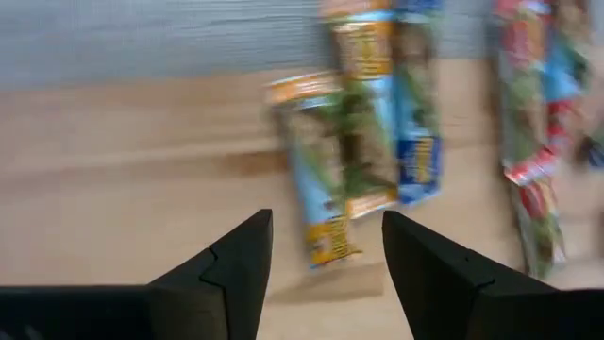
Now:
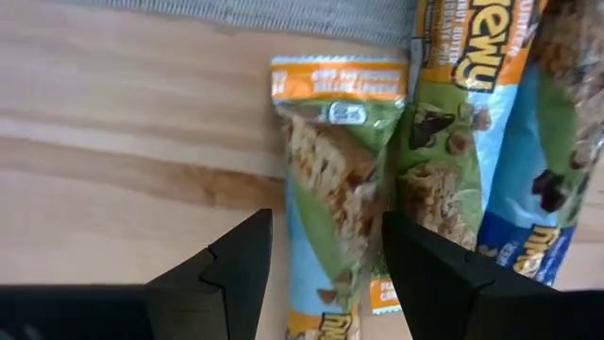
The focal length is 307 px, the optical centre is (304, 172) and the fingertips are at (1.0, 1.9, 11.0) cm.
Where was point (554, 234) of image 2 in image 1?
[430, 141]
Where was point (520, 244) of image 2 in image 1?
[412, 149]
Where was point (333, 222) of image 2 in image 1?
[322, 160]
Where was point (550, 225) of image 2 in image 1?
[425, 135]
